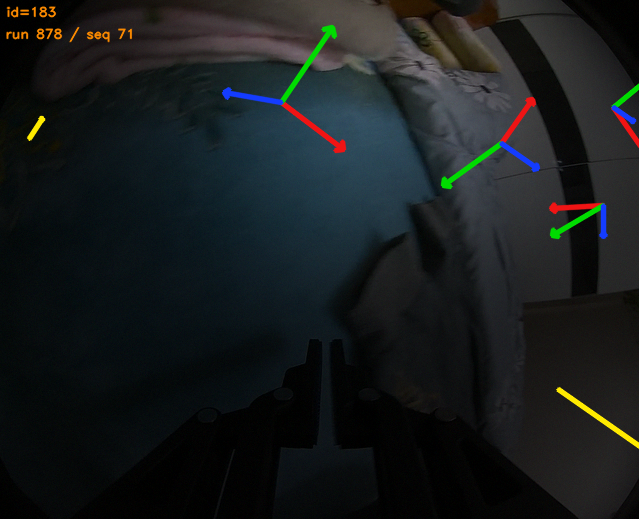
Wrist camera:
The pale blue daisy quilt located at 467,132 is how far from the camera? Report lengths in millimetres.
Approx. 409 millimetres.
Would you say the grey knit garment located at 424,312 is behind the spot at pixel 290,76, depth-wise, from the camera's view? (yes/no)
Yes.
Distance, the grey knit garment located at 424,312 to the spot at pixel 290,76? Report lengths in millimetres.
Approx. 283 millimetres.
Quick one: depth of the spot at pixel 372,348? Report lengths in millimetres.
Approx. 189 millimetres.
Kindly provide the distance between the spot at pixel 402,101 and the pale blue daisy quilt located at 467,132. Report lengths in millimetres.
Approx. 223 millimetres.
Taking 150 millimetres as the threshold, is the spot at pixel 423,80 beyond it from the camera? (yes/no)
Yes.
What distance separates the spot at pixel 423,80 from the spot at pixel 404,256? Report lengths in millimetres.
Approx. 317 millimetres.
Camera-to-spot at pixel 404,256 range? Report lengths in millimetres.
Approx. 233 millimetres.
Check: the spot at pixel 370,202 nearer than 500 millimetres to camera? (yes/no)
Yes.
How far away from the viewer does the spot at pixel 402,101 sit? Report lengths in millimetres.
Approx. 311 millimetres.
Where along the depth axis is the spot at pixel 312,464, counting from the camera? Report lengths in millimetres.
Approx. 135 millimetres.
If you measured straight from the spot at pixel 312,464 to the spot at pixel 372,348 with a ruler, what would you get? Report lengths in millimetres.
Approx. 102 millimetres.
